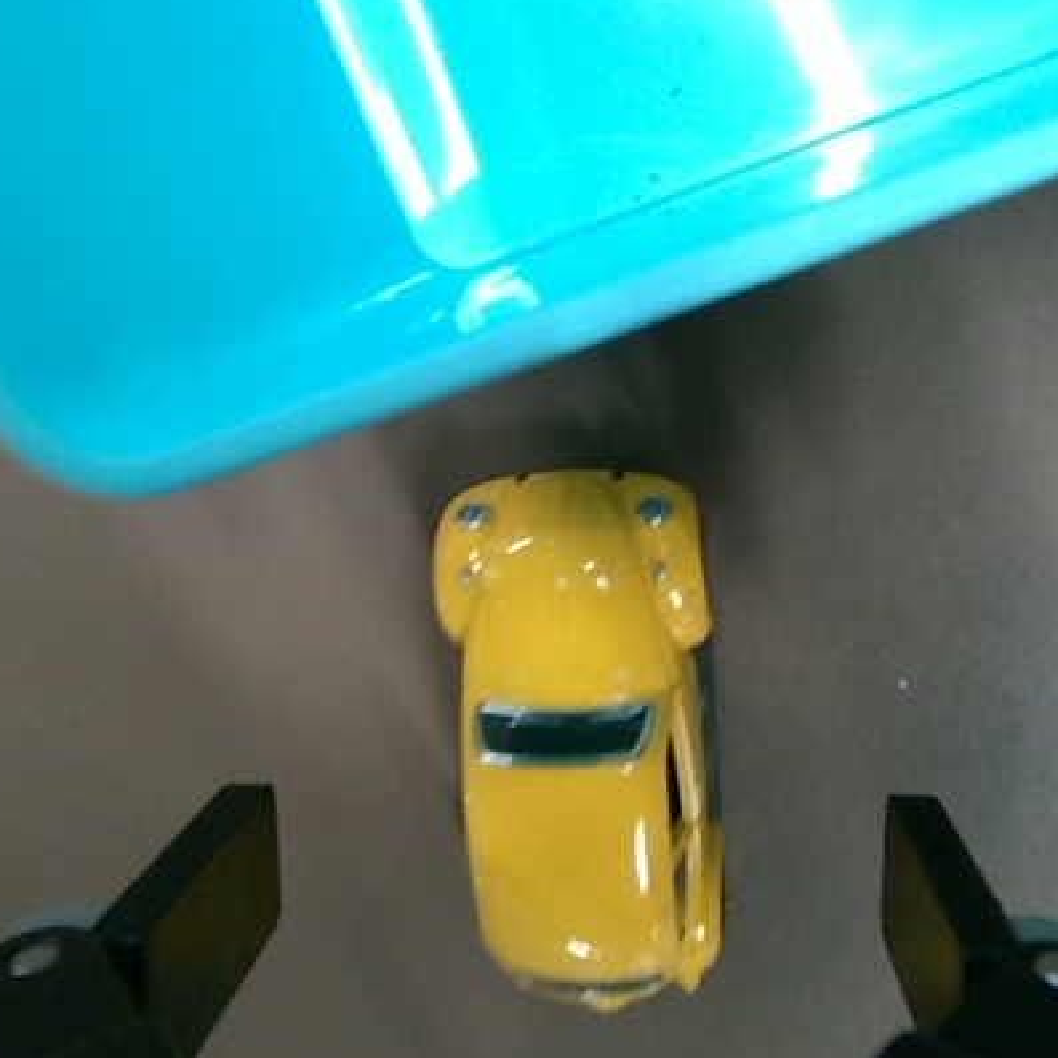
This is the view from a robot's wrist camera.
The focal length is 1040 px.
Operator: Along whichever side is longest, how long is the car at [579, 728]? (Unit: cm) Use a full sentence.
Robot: The real-world length of the car at [579, 728] comes to approximately 9.3 centimetres.
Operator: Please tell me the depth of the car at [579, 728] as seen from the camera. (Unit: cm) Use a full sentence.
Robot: From the viewpoint of this photo, the car at [579, 728] is 16.8 centimetres away.
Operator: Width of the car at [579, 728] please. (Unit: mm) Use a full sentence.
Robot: A gripper closing on the car at [579, 728] needs an opening of about 45 millimetres.
